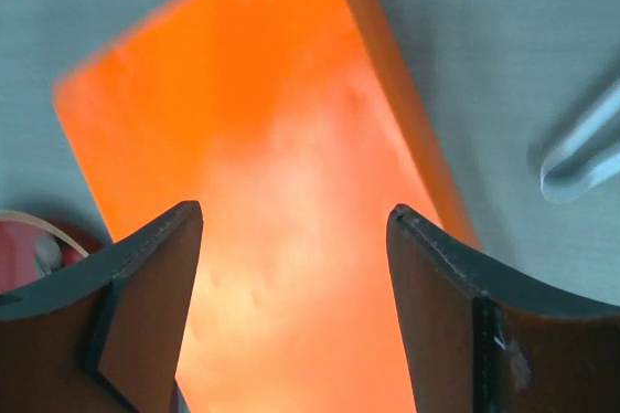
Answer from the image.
* **lateral correction for the orange box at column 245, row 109:** Left
* **end effector advance needed to reach the orange box:** 9.6 cm
